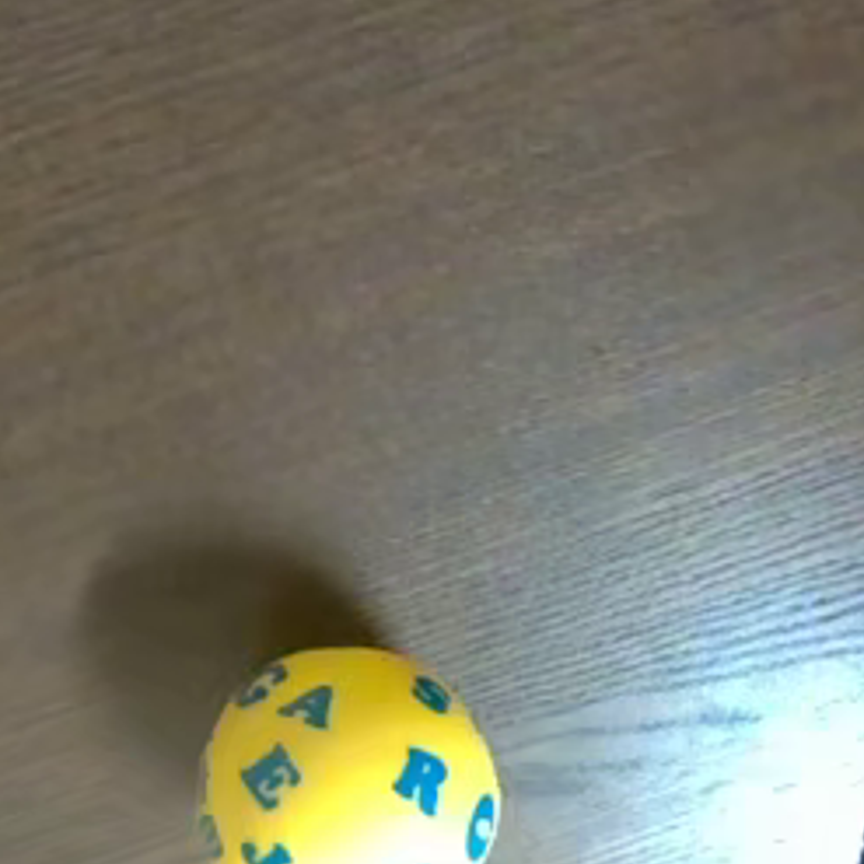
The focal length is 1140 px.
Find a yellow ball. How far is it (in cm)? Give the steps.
Location: (348, 788)
Opposite edges: (204, 799), (498, 799)
Apparent size = 498 - 204 = 294 px
Physical size ~ 6.2 cm
Distance from the camera = focal length * physical size / apparent size = 1140 * 6.2 / 294 = 24.0 cm
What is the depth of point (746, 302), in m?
0.28
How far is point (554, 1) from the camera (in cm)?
26.7
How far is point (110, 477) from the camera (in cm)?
27.3
